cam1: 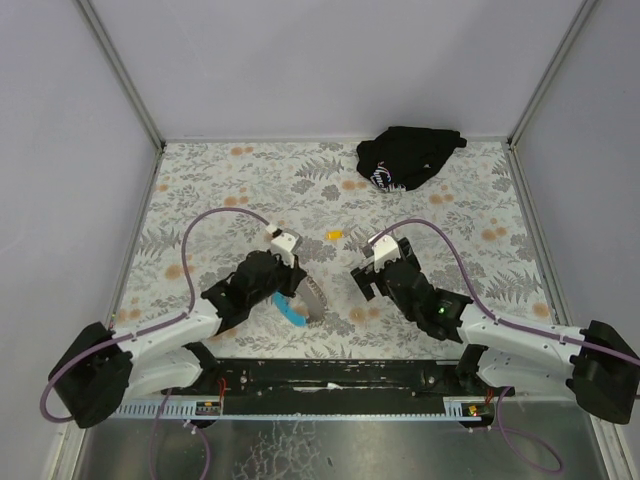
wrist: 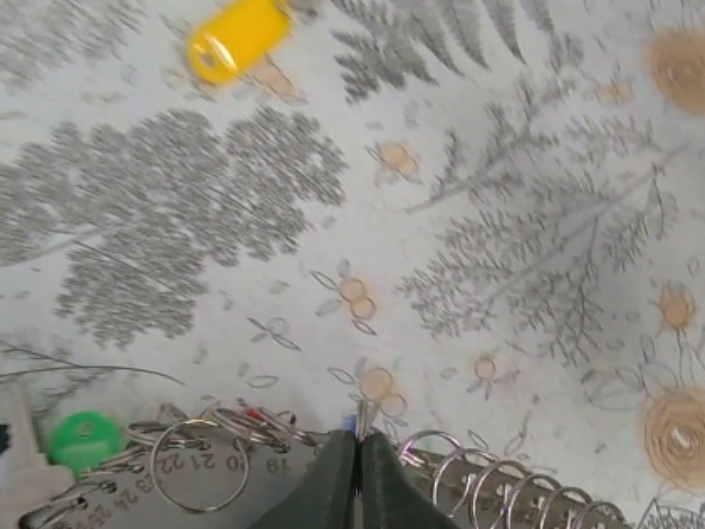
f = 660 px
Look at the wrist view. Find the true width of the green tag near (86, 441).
0.9 in.
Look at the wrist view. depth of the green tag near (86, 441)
8.4 in.
